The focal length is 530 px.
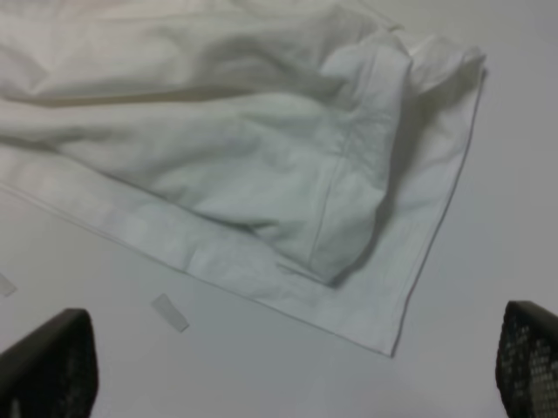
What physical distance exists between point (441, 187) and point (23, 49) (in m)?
0.295

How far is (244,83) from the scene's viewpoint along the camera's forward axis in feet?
1.056

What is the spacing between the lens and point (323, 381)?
1.245ft

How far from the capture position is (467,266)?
0.381 meters

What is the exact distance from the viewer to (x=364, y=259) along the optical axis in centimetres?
37.8

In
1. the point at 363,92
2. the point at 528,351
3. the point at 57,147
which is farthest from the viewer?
the point at 57,147

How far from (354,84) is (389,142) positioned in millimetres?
43

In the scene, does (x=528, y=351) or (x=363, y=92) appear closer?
(x=528, y=351)

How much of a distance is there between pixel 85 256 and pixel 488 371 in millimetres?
296

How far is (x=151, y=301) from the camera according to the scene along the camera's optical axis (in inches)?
14.68

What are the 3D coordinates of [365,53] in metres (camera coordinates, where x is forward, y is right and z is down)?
(0.295, 0.047, -0.086)

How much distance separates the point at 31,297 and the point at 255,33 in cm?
23.6

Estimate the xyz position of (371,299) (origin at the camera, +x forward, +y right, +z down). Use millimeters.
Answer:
(379, 64, 64)

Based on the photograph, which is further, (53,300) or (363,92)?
(53,300)

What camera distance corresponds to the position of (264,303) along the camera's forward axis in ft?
1.233

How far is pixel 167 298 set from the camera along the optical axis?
14.69 inches

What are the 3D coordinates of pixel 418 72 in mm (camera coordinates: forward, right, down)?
(323, 83, -83)

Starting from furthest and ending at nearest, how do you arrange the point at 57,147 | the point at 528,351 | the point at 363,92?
the point at 57,147, the point at 363,92, the point at 528,351

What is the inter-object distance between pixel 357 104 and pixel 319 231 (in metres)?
0.081

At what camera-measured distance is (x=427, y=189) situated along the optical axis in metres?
0.378

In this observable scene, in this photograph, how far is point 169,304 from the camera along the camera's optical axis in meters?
0.373

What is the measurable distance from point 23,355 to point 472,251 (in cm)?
33.8
